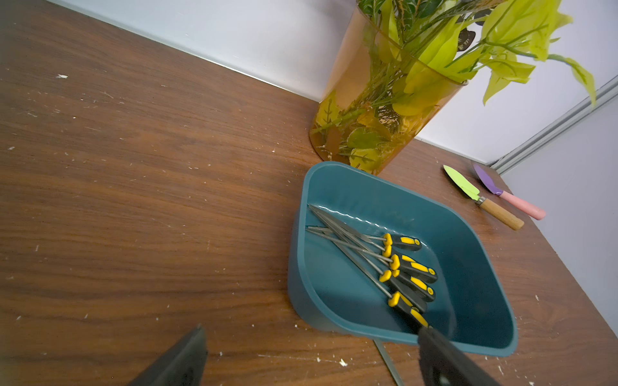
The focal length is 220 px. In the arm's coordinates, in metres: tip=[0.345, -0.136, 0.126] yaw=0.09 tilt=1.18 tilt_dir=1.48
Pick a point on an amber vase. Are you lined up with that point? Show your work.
Amber vase: pixel (385, 95)
Going straight down, the gripper lands at: (254, 361)
Gap right in the picture ≈ 0.095 m
Gap up in the picture ≈ 0.250 m
Picture right, in the arm's axes = (cos(yaw), sin(yaw)) = (cos(0.09), sin(0.09)) = (0.996, 0.090)
Picture up, in the arm's axes = (-sin(yaw), cos(yaw)) = (-0.090, 0.996)
Move = gap right × picture right + gap up × picture up = 0.095 × (0.996, 0.090) + 0.250 × (-0.090, 0.996) = (0.072, 0.258) m
New position = tip + move = (0.345, -0.136) + (0.072, 0.258) = (0.417, 0.122) m
Length of the move = √(0.072² + 0.258²) = 0.268 m
Lined up (within 0.02 m)? 0.268 ≥ 0.02, so no
